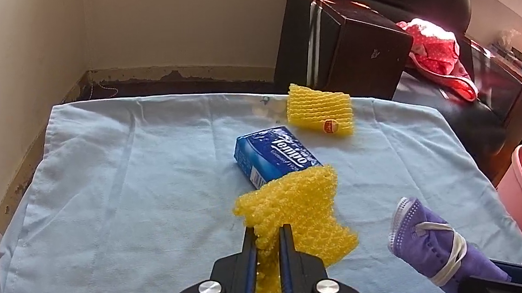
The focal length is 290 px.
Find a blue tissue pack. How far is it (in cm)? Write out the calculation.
Location: (267, 155)
Edge pixels: (239, 166), (300, 142)
Apparent span = √((300 - 239)² + (166 - 142)²) = 66 px
Physical span ≈ 5.8 cm
Distance = focal length · physical span / apparent span = 290 · 5.8 / 66 = 25.5 cm
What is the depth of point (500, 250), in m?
0.216
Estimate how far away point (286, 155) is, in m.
0.237
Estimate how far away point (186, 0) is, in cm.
103.6
